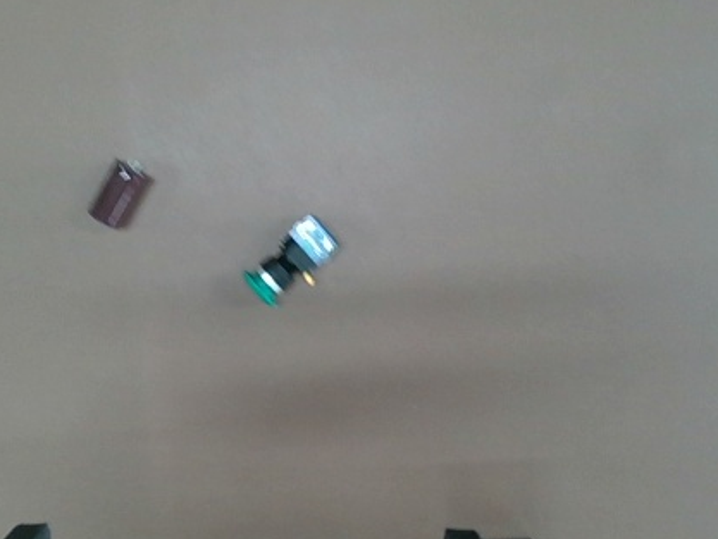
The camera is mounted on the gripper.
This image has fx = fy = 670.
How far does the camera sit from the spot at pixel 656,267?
58.6 centimetres
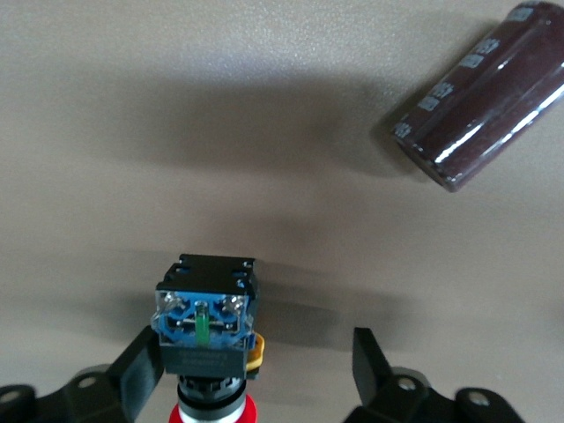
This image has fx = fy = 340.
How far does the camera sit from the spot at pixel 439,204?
13.3 centimetres
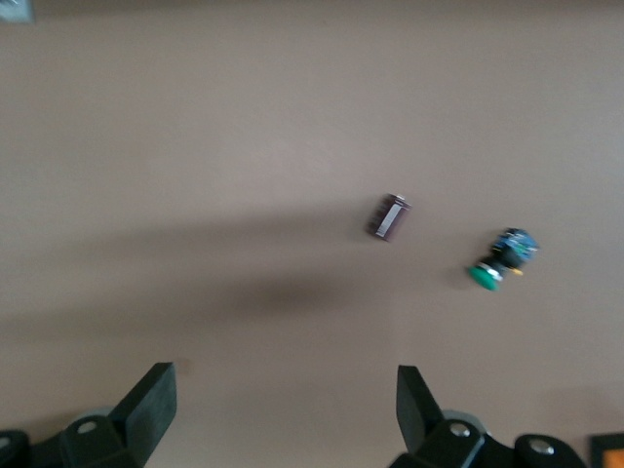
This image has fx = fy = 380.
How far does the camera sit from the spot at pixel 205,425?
48.5 centimetres
